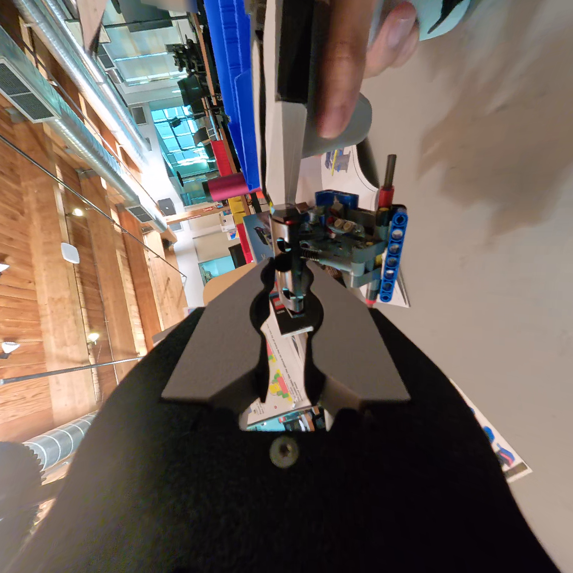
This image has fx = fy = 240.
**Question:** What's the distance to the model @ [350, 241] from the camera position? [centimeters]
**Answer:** Approximately 13.1 cm.

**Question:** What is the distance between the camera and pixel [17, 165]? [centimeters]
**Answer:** Its depth is about 327.8 cm.

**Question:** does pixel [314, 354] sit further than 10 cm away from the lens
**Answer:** no

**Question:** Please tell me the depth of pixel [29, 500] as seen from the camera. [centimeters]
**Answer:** That's 76.9 cm.

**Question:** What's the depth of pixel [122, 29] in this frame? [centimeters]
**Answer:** The camera is 492.9 cm from pixel [122, 29].

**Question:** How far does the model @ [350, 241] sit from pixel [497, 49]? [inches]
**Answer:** ~5.1 in

